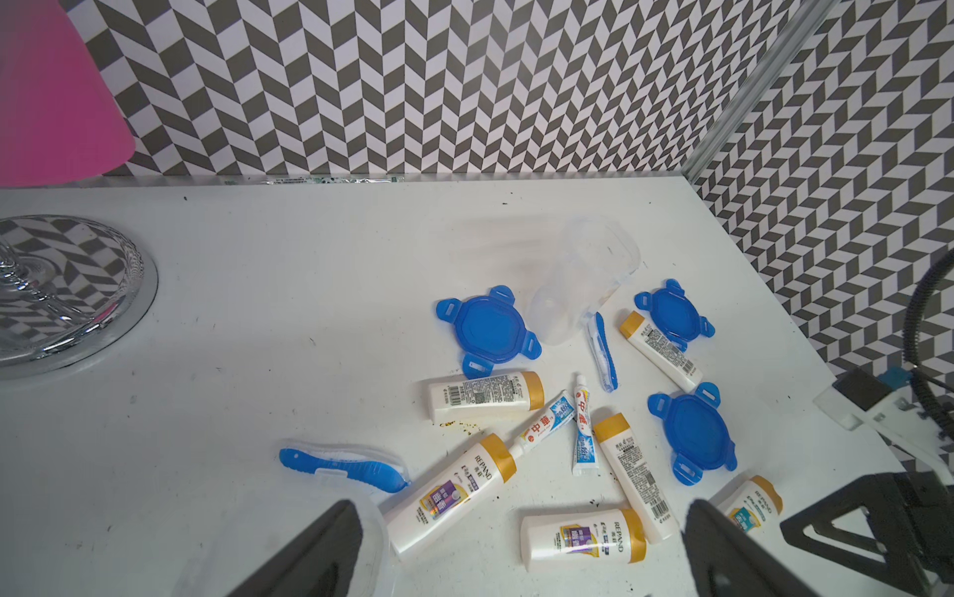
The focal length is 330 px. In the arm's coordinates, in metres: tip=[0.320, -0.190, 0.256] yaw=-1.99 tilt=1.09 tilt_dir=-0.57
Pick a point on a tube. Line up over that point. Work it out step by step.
Tube: pixel (614, 434)
Where the gripper would land: (429, 546)
Error right in the picture: about 0.188 m
Error up in the picture: about 0.100 m
Picture right, in the arm's axes = (cos(yaw), sin(yaw)) = (cos(-1.99), sin(-1.99)) = (-0.407, -0.913)
Picture up, in the arm's axes = (-sin(yaw), cos(yaw)) = (0.913, -0.407)
Move = error right * picture right + error up * picture up = 0.188 * (-0.407, -0.913) + 0.100 * (0.913, -0.407) = (0.015, -0.212) m
New position = tip + move = (0.320, -0.190) + (0.015, -0.212) = (0.335, -0.402) m
Distance to move = sqrt(0.015^2 + (-0.212)^2) = 0.213 m
Lined up to begin with (within 0.02 m)? 0.213 >= 0.02, so no
